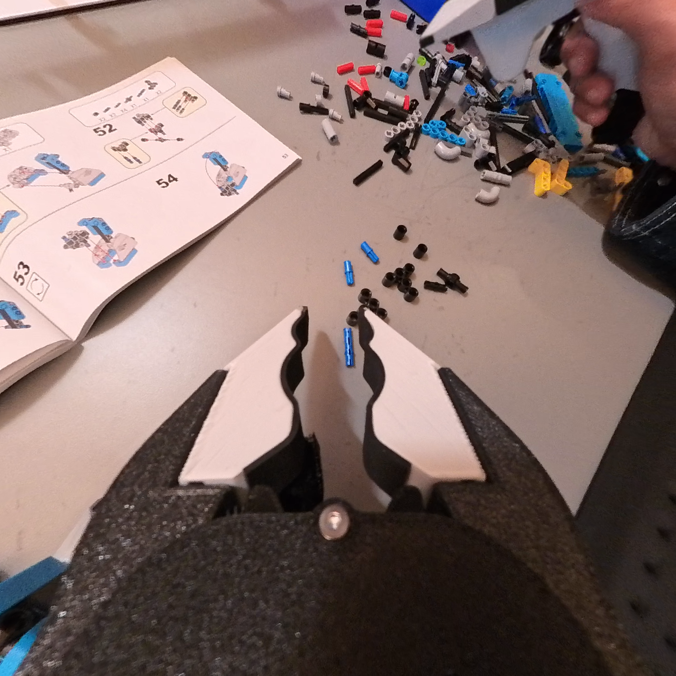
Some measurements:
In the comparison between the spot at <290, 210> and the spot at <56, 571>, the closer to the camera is the spot at <56, 571>.
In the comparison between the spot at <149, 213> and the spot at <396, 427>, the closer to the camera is the spot at <396, 427>.
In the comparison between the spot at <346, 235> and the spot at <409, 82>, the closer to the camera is the spot at <346, 235>.
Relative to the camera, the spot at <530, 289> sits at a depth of 0.213 metres.
